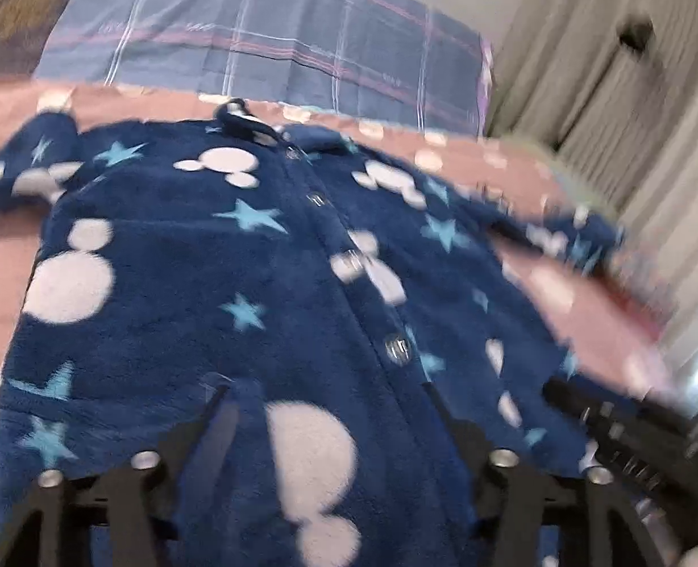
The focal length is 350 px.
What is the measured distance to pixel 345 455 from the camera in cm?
14.9

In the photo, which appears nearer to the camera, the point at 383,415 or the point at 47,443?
the point at 47,443

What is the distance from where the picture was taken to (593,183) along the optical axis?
1.03 metres

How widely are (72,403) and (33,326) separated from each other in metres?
0.06

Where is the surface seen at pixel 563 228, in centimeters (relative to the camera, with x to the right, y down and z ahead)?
(37.1, -9.8, 51.9)

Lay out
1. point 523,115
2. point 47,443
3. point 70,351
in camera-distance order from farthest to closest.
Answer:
point 523,115 → point 70,351 → point 47,443

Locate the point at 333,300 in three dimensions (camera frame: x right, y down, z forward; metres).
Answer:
(-0.010, 0.011, 0.225)

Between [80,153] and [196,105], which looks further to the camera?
[196,105]

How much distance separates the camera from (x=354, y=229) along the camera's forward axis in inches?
12.13

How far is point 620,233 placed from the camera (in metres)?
0.47

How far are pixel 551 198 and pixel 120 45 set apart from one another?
116.9cm

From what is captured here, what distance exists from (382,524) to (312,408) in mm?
66

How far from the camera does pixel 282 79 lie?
0.81 m

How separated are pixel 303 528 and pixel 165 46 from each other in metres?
1.00

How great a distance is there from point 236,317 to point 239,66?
845 mm

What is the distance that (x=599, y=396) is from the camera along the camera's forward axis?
158mm

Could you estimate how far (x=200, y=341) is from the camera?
0.548ft

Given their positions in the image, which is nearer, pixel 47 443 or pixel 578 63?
pixel 47 443

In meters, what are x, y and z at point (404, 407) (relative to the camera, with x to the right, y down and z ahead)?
(0.031, 0.066, 0.179)

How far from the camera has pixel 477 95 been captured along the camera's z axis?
113.6 cm

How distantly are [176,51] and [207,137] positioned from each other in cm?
60.6

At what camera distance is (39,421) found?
0.10m

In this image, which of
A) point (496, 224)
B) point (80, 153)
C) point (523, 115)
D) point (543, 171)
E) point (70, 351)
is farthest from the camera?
point (523, 115)
